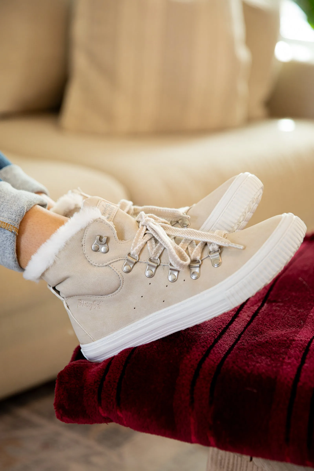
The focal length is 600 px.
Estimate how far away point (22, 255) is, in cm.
67.7
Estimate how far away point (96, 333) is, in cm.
66.7
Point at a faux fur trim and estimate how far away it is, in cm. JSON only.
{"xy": [58, 242], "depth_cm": 64.4}
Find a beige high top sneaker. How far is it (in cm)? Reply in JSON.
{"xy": [154, 272], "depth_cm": 64.7}
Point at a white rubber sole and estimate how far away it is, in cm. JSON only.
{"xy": [208, 298], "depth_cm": 62.8}
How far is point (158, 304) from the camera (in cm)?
64.5
